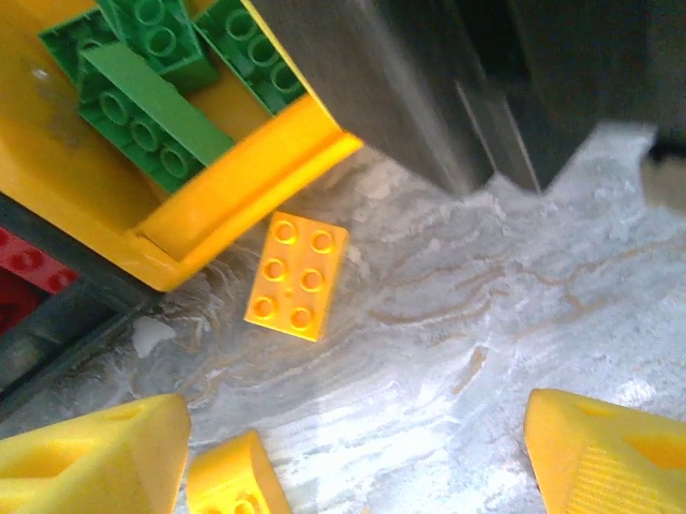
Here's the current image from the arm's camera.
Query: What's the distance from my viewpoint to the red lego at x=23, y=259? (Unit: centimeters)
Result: 17.6
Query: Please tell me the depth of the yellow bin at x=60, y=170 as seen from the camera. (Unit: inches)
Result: 5.6
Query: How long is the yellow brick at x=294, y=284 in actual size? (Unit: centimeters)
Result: 4.7
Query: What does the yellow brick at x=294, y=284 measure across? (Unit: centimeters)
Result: 3.2
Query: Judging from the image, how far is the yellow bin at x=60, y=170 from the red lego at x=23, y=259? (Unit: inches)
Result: 2.3
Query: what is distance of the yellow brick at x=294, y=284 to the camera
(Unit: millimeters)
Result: 173
